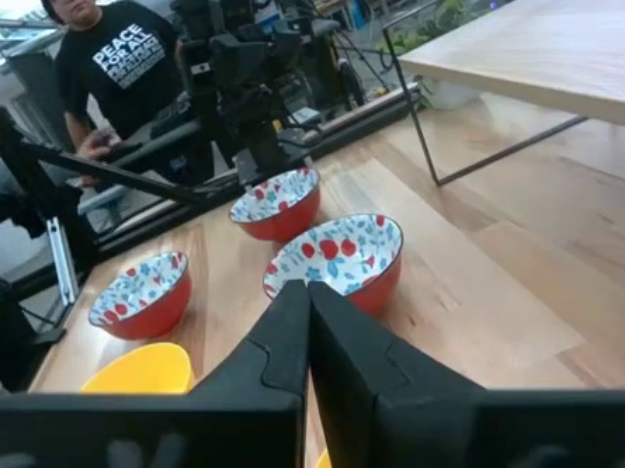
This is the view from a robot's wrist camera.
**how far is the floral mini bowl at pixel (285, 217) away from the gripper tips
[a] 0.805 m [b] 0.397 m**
b

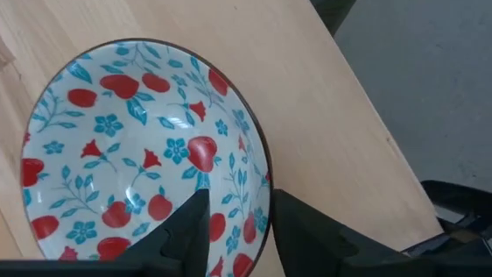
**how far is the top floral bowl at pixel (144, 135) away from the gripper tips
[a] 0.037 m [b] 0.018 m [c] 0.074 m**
c

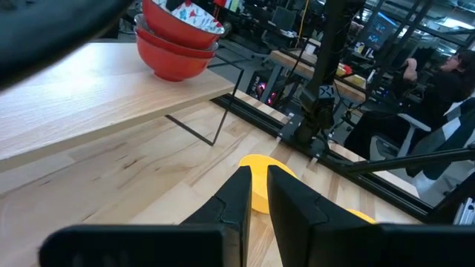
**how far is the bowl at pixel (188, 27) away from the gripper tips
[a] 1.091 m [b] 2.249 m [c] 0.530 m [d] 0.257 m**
d

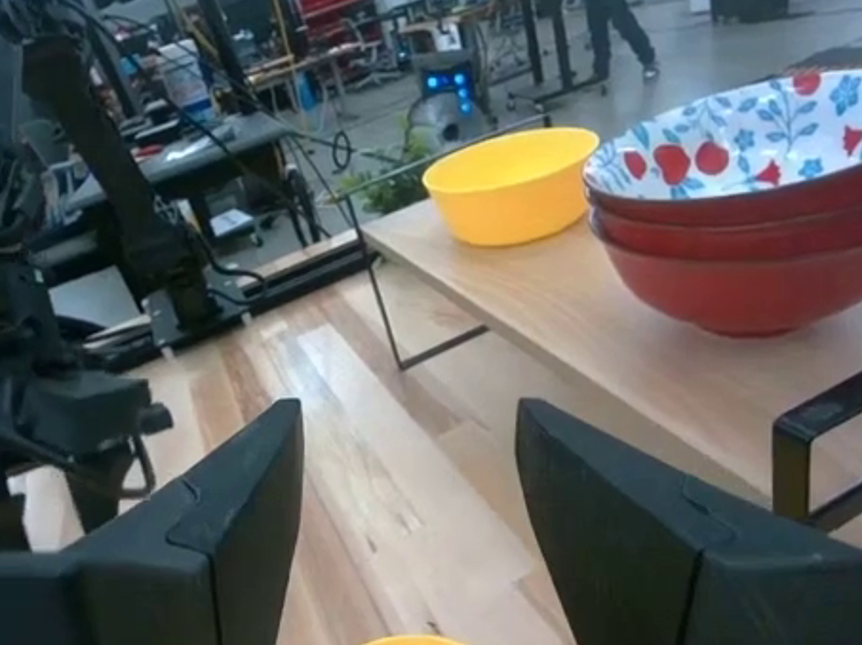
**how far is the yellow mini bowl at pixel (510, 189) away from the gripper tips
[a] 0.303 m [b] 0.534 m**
a

